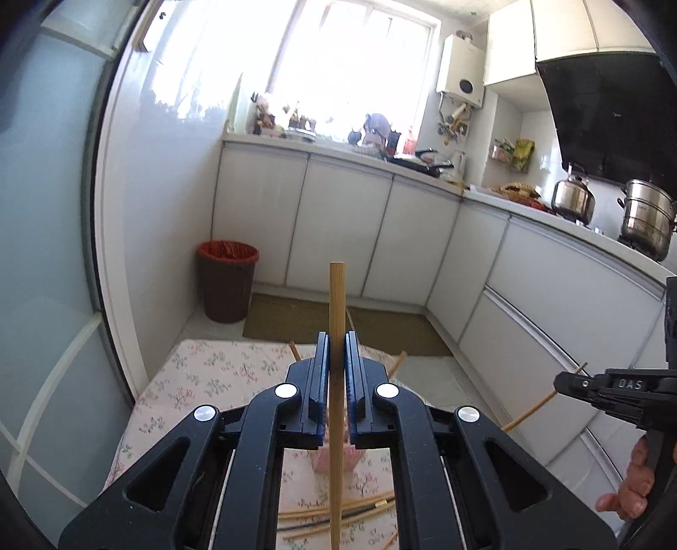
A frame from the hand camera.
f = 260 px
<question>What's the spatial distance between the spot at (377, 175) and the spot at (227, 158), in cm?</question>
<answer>Roughly 69 cm.</answer>
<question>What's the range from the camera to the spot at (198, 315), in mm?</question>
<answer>Its depth is about 1027 mm.</answer>
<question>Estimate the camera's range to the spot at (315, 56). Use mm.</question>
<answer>Roughly 1366 mm.</answer>
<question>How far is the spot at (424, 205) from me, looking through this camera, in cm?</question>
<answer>I'd estimate 122 cm.</answer>
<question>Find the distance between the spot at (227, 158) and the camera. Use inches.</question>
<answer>I'd estimate 40 in.</answer>
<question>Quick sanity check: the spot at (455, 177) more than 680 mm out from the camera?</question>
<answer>yep</answer>
